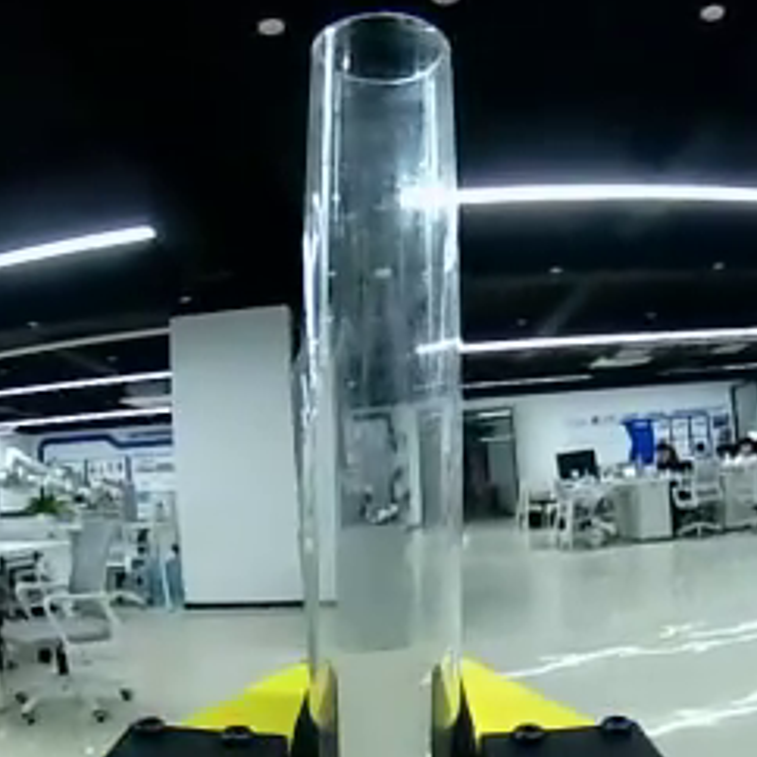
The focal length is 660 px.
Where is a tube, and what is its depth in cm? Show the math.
Location: (376, 373)
Edge pixels: (308, 574), (458, 574)
Apparent size = 458 - 308 = 150 px
Physical size ≈ 2.3 cm
Depth = focal length · physical size / apparent size = 660 · 2.3 / 150 = 10.1 cm
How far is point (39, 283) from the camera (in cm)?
443.2
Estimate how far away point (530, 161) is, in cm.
355.9
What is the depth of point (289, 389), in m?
4.947
